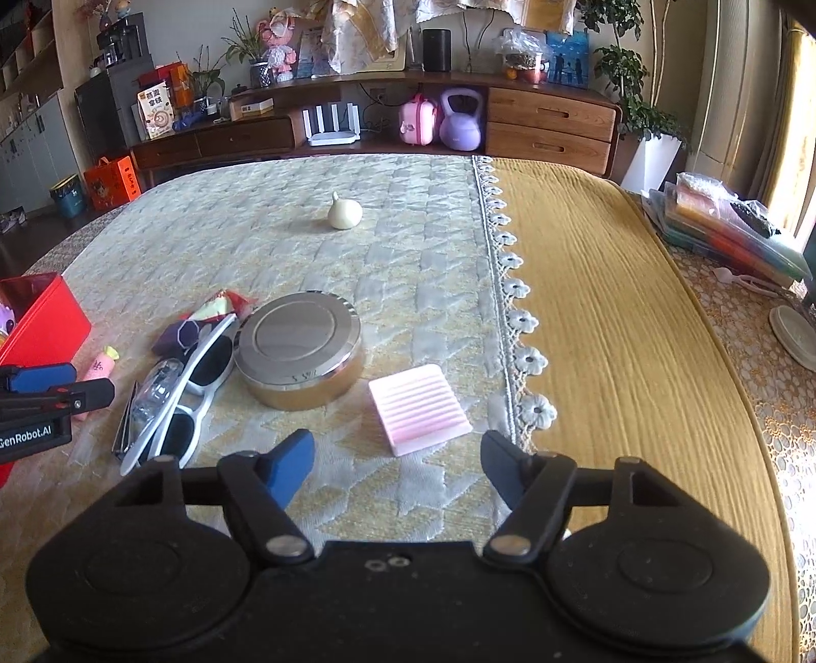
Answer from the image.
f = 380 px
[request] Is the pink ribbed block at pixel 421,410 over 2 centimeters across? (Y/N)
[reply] Y
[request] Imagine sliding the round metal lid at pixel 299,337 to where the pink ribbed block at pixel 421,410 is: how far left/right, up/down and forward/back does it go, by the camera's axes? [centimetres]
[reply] right 6.6 centimeters, then down 3.8 centimeters, then back 1.2 centimeters
